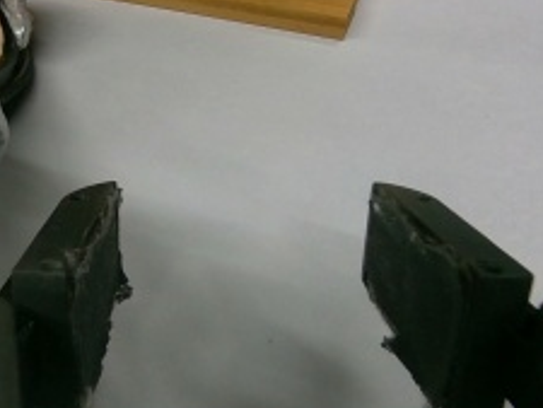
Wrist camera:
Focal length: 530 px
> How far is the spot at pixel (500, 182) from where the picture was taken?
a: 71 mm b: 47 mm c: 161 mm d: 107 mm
c
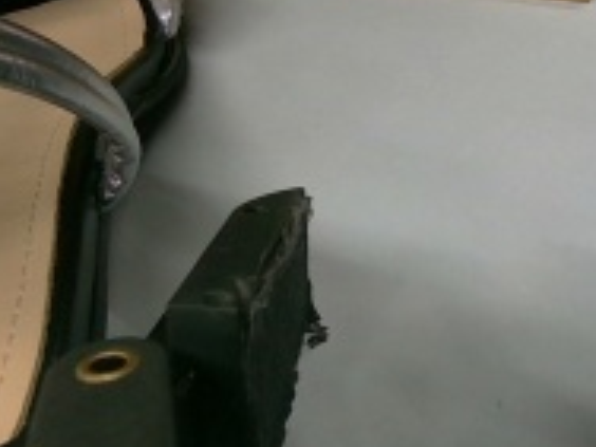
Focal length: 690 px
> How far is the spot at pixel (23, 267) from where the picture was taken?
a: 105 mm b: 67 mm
a
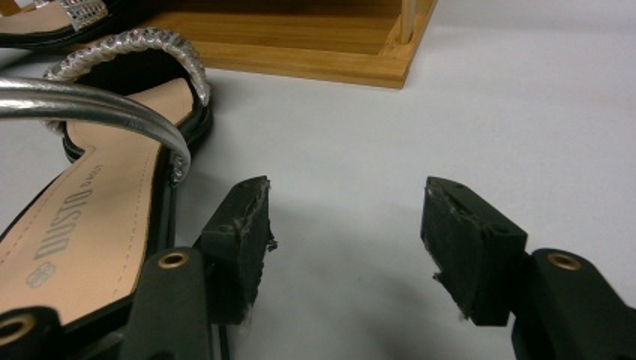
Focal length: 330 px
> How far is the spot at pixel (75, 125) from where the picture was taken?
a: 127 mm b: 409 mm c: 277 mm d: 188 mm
d
